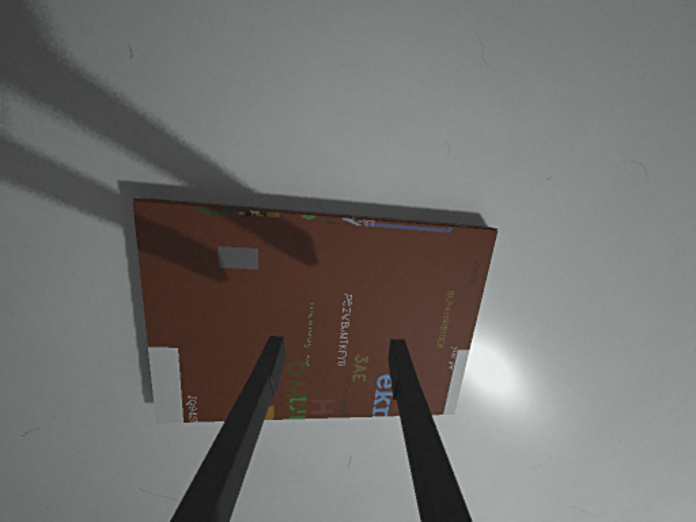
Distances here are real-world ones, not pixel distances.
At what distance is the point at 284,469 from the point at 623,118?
318mm

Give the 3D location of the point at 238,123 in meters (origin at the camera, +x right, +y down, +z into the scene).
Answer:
(-0.055, -0.069, 0.136)

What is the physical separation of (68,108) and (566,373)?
34.6 centimetres

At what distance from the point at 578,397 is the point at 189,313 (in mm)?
291

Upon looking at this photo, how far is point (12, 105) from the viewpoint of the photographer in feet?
0.40

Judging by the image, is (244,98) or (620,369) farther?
(620,369)

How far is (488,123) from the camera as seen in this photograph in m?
0.15

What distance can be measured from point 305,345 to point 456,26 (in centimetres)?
18.9

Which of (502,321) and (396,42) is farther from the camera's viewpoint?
(502,321)

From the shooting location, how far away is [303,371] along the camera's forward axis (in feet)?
0.55

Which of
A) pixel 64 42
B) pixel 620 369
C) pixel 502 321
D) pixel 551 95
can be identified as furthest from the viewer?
pixel 620 369

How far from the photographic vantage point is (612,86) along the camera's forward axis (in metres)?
0.15

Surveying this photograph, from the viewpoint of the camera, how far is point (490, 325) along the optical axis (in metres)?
0.19

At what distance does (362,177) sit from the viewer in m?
0.15

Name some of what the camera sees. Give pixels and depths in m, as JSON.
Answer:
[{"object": "book", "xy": [306, 299], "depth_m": 0.155}]

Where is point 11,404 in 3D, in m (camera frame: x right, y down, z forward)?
(-0.197, 0.084, 0.159)

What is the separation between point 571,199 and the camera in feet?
0.56

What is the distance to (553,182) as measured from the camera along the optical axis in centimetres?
16.6
